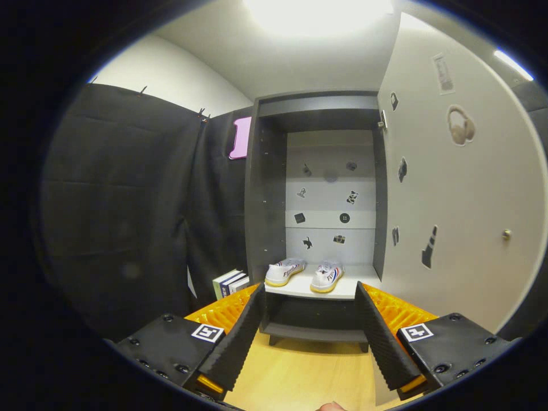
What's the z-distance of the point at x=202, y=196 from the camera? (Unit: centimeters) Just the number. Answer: 111.4
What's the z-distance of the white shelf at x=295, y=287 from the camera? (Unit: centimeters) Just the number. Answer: 46.9
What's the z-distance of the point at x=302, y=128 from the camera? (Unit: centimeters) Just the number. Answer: 66.0
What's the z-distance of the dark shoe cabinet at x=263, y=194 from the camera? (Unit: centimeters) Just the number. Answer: 54.8
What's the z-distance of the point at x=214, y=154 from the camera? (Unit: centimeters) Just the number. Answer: 116.3
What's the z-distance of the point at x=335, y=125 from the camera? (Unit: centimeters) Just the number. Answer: 61.0
